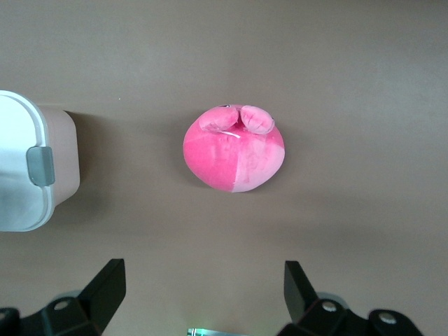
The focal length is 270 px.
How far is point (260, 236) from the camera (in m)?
0.62
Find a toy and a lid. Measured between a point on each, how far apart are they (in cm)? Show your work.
Toy: at (234, 146), depth ≈ 44.1 cm
Lid: at (26, 169), depth ≈ 43.7 cm
Gap across the image ≈ 34.0 cm
Depth gap = 44.1 - 43.7 = 0.4 cm
Total distance = √(gap across the image² + depth gap²) = √(34.0² + 0.4²) = 34.0 cm
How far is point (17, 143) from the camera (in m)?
0.43
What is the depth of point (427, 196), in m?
0.58
